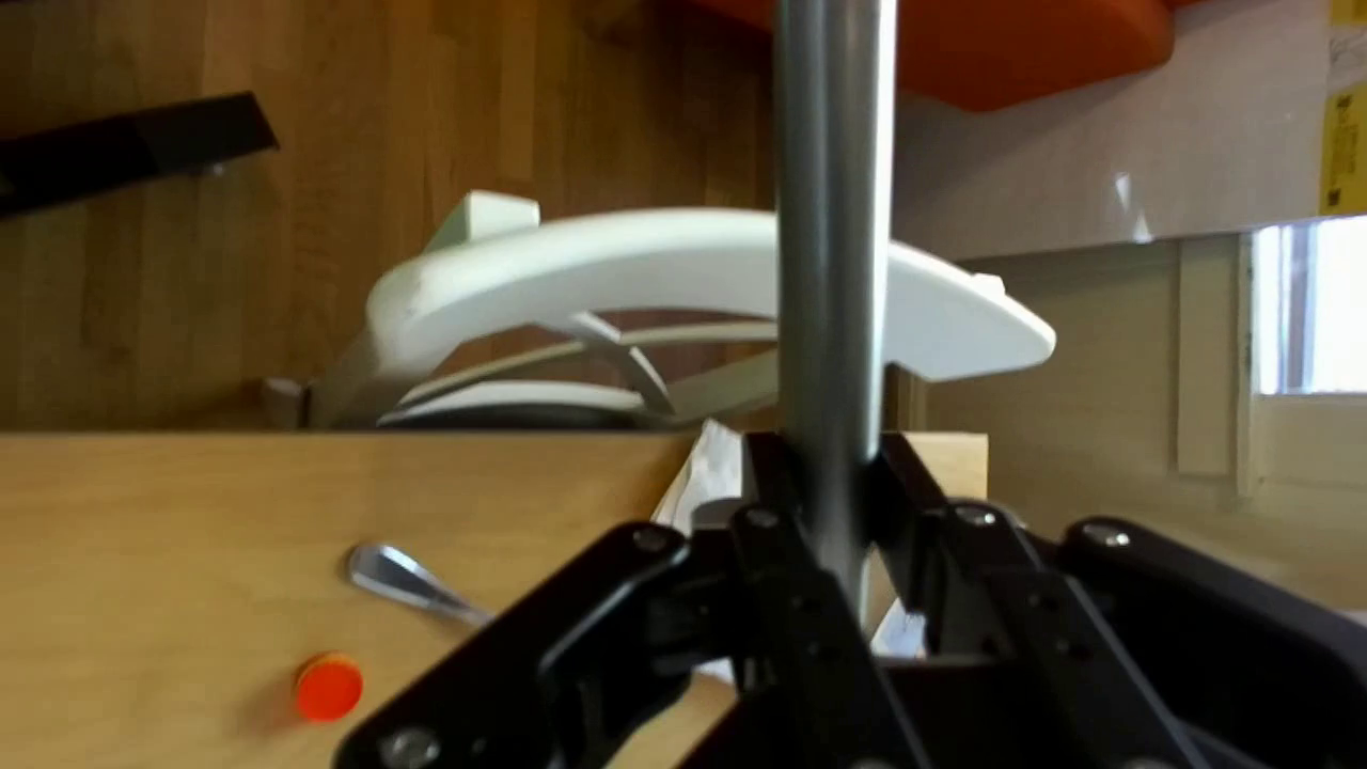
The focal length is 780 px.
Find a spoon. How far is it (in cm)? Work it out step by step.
Pixel: (387, 573)
Endpoints: (349, 556), (467, 602)
Span in the image = √((467 - 349)² + (602 - 556)²) = 127 px
Actual span ≈ 7.4 cm
Depth = focal length × actual span / span in the image = 780 × 7.4 / 127 = 45.4 cm
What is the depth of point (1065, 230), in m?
1.310
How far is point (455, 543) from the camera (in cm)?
46.6
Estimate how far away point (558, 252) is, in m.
0.320
